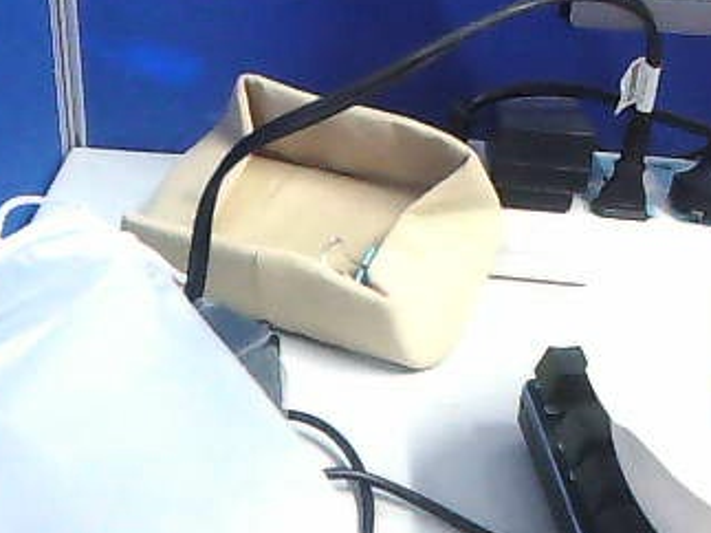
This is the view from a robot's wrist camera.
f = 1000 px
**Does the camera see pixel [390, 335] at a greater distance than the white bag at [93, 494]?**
Yes.

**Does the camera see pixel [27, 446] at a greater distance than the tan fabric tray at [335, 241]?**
No.

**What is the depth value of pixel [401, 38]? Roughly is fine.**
55 cm.

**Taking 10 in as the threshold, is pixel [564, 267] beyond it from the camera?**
Yes.

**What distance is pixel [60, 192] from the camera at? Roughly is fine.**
52 cm.

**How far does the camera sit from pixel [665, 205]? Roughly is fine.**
48 cm.

